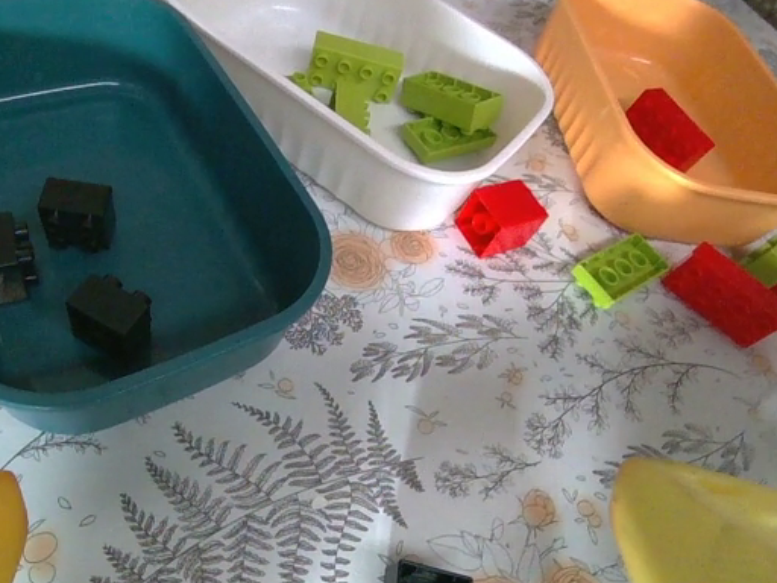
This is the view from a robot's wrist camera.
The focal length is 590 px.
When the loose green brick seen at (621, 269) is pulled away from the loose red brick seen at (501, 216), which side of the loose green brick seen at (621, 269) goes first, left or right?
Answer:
right
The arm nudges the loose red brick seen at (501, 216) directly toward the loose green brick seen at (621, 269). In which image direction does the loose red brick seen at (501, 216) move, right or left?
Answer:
right
